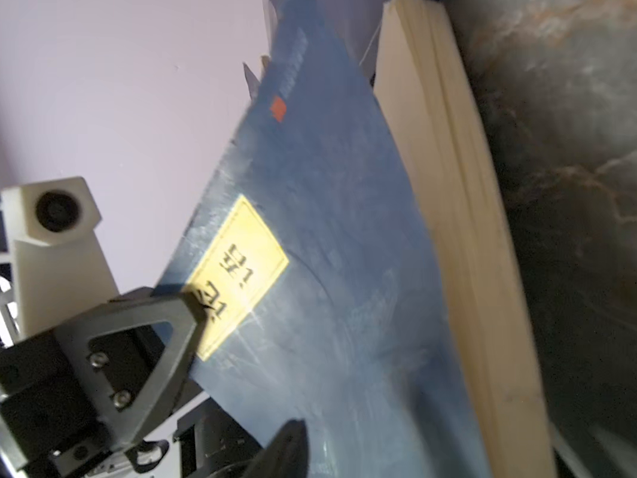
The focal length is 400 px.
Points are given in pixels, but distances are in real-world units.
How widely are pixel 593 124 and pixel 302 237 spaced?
88 millimetres

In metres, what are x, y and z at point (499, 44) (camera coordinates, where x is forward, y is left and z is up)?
(0.088, -0.044, 0.044)

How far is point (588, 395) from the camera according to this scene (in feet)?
0.264

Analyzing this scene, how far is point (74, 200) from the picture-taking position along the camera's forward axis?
0.873 ft

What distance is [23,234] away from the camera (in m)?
0.249

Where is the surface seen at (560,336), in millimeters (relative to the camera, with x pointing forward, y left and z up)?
(86, -56, -22)

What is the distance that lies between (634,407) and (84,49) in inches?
26.50

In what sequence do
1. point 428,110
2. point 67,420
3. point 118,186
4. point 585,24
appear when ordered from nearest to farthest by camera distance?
point 585,24 → point 428,110 → point 67,420 → point 118,186

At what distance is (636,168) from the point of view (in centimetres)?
5.8

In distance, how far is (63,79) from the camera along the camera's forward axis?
589mm

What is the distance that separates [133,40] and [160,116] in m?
0.094

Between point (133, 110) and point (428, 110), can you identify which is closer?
point (428, 110)

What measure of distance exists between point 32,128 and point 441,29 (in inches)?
25.35

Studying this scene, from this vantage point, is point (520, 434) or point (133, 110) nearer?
point (520, 434)

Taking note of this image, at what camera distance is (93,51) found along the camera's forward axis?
0.582 meters

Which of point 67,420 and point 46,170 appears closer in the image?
point 67,420

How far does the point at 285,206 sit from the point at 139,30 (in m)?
0.554

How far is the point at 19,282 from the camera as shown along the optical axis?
0.822 feet

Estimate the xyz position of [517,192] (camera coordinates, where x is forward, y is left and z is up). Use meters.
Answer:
(0.091, -0.049, 0.011)

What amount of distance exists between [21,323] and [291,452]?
213 millimetres

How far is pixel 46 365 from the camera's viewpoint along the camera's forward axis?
230mm

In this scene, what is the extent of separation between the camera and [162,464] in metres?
0.440

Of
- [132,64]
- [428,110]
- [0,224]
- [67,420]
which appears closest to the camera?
[428,110]
